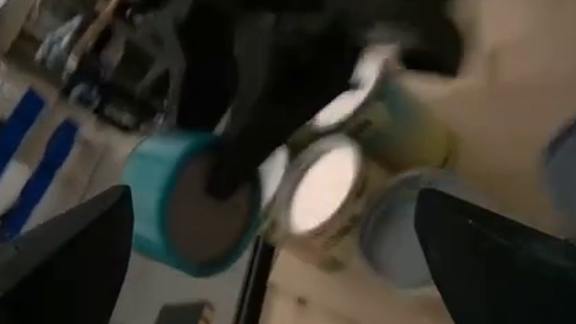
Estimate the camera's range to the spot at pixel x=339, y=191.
27.2 cm
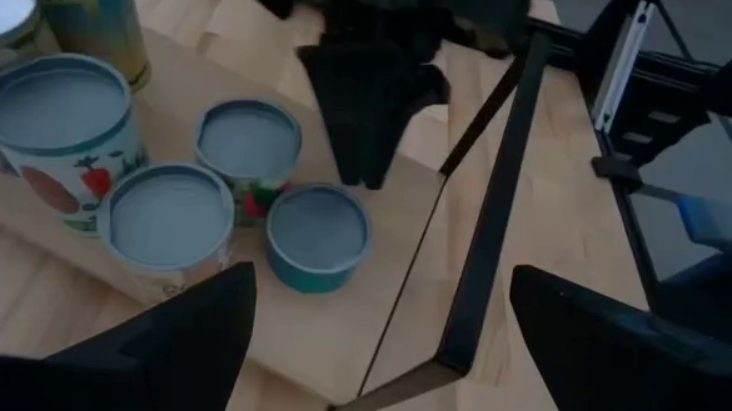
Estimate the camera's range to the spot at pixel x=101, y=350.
5.8 cm
